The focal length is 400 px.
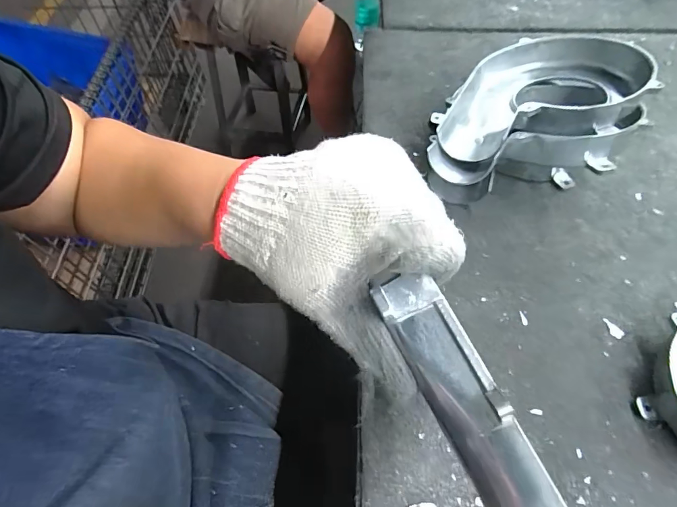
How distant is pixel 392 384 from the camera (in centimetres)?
20.0

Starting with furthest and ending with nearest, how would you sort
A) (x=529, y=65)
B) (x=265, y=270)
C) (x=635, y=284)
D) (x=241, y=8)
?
(x=241, y=8)
(x=529, y=65)
(x=635, y=284)
(x=265, y=270)

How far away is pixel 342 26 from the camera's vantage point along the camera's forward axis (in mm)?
854

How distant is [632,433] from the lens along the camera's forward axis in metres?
0.306

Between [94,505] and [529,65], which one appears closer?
[94,505]

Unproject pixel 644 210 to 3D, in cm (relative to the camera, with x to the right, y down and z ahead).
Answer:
(30.3, -4.2, 42.2)

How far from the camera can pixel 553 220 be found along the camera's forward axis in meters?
0.412

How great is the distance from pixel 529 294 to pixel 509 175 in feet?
0.450

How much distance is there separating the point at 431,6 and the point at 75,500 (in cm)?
67.8

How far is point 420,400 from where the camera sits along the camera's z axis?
316 mm

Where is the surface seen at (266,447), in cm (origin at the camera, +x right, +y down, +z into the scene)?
(-7.6, 20.1, 40.4)

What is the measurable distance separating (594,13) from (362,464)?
0.666 m

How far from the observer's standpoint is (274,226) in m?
0.200

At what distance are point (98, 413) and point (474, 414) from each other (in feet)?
0.716

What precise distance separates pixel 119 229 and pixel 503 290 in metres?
0.331

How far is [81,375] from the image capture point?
0.221 meters

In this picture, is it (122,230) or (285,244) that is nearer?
(285,244)

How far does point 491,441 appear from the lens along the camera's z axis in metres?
0.182

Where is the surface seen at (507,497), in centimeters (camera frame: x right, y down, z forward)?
(7.5, 10.9, 18.0)

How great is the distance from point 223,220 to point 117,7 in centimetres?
139.3

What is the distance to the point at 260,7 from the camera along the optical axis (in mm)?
838

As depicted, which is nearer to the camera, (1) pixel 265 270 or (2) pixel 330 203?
(2) pixel 330 203

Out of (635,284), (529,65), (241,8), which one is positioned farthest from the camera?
(241,8)
